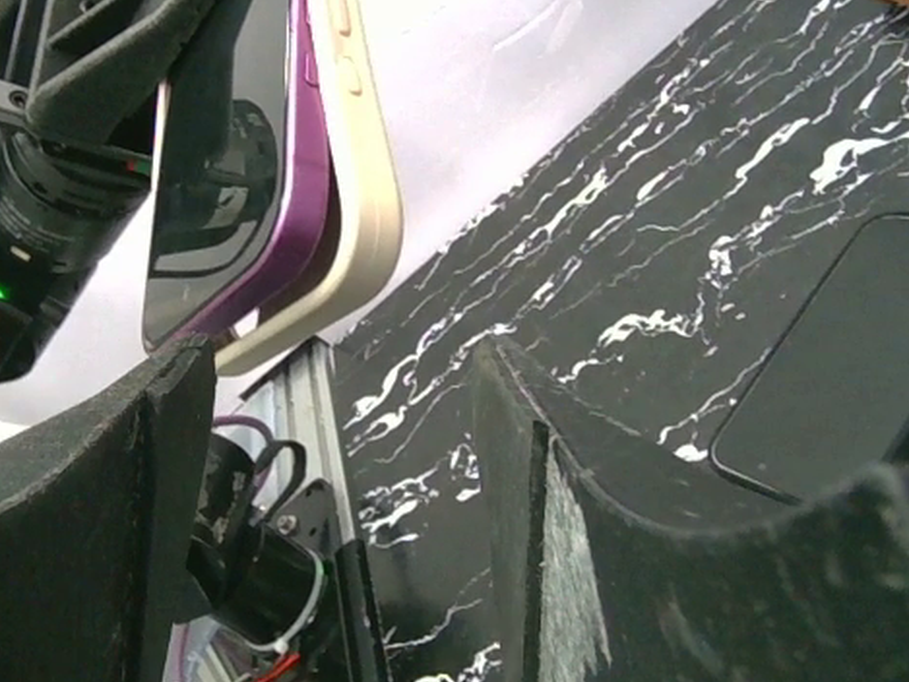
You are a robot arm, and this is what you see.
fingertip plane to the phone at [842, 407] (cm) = 8.5
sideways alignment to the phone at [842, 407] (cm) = right 19.6
